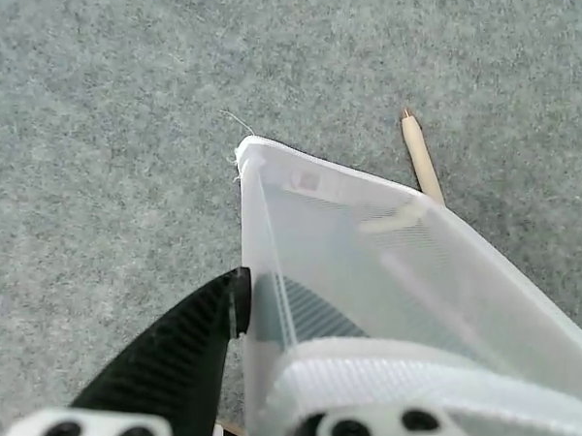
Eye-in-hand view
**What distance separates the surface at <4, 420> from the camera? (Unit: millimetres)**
268 mm

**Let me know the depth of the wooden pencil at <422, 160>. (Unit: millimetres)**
276 mm

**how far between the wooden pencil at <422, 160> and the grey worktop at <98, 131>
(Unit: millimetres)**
194 mm

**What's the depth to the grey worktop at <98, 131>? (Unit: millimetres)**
252 mm

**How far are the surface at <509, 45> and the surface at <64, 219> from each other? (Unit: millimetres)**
290 mm

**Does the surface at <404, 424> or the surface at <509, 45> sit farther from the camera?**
the surface at <509, 45>

